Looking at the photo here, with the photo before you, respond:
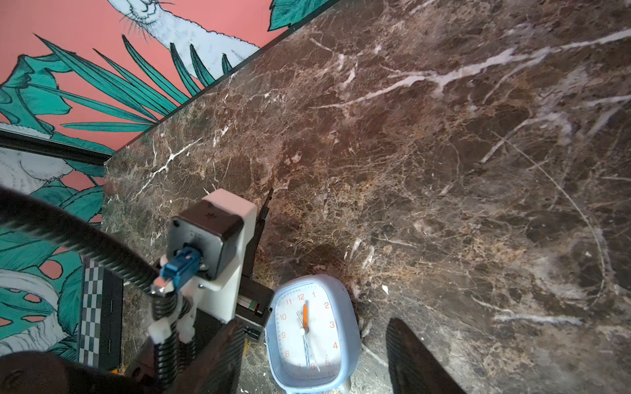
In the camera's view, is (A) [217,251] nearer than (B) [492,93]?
Yes

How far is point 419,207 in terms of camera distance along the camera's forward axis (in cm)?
21.0

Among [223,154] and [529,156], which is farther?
[223,154]

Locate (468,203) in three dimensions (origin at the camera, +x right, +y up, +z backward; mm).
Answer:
(135, 0, -191)

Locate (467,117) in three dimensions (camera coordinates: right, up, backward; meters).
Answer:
(0.139, 0.071, -0.197)

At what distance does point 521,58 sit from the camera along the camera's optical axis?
0.598 feet

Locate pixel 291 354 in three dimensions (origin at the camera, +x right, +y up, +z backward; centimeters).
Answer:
(-2.1, -14.1, -21.9)

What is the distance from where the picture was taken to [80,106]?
0.463 metres

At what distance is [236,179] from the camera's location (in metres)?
0.343

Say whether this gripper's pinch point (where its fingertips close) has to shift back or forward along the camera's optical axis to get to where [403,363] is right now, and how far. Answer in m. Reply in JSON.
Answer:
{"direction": "back", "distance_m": 0.019}

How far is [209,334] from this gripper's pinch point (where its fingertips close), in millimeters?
111

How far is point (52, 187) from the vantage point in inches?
22.49

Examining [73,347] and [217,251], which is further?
[73,347]

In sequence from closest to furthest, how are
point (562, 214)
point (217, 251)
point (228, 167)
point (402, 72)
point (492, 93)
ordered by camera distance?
point (217, 251)
point (562, 214)
point (492, 93)
point (402, 72)
point (228, 167)

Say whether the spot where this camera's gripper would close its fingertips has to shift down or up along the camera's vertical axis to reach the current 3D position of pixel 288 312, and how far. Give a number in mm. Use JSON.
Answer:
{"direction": "down", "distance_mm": 52}

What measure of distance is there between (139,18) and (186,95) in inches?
6.22

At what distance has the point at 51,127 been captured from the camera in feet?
1.680

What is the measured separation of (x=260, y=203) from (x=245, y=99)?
0.160m

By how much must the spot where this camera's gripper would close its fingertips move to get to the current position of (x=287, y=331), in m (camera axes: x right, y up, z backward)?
(-0.026, -0.070, -0.127)

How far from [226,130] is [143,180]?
285 millimetres

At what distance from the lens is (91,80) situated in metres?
0.403

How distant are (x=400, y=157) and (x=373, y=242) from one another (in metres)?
0.085

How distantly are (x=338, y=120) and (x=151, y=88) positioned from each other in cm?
40.6

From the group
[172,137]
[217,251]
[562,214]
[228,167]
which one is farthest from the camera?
[172,137]

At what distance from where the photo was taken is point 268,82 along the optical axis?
32.8 cm

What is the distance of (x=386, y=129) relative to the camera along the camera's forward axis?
0.233 metres

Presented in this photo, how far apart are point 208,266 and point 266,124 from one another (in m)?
0.243
